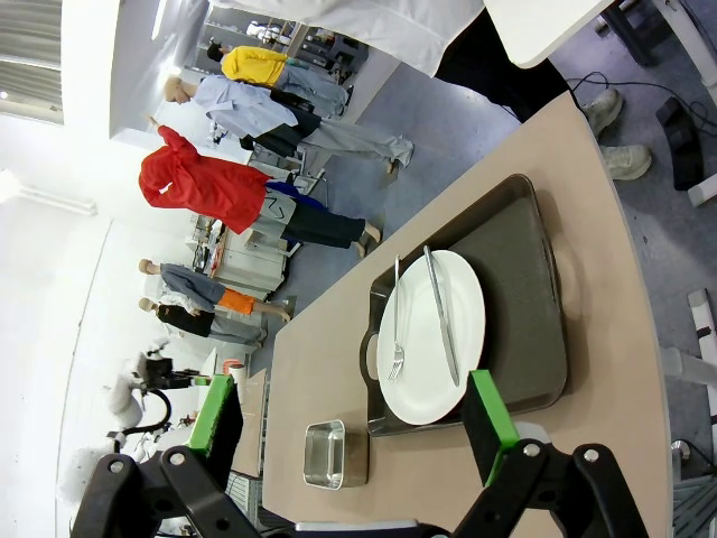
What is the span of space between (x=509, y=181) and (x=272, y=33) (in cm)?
496.1

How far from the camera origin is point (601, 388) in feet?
1.105

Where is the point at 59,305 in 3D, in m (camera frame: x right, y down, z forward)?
(-3.780, 0.369, 4.134)

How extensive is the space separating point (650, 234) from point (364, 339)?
96.9cm

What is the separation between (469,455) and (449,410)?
65mm

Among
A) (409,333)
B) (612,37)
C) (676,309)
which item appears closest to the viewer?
(409,333)

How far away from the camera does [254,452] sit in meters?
2.085

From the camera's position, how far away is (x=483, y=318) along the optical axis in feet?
1.581

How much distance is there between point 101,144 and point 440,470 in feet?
16.498

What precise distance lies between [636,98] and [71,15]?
14.537 feet

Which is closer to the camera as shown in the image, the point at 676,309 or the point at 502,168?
the point at 502,168

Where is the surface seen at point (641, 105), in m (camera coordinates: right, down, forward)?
(0.992, -0.599, 1.094)

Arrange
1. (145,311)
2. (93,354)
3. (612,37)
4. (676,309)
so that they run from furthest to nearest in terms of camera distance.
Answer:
(145,311) > (93,354) > (612,37) > (676,309)

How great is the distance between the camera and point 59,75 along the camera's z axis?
3411 mm

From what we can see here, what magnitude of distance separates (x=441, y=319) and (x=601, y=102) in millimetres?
1209

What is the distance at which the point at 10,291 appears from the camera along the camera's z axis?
3.736m

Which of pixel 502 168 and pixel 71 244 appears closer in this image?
pixel 502 168

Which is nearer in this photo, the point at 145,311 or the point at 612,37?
the point at 612,37

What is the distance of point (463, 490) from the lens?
1.502ft

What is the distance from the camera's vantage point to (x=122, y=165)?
13.994 ft

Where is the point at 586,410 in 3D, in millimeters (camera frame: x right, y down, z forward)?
(225, 134, 345)

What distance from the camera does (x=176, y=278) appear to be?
13.393ft

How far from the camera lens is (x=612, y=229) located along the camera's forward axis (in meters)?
0.367
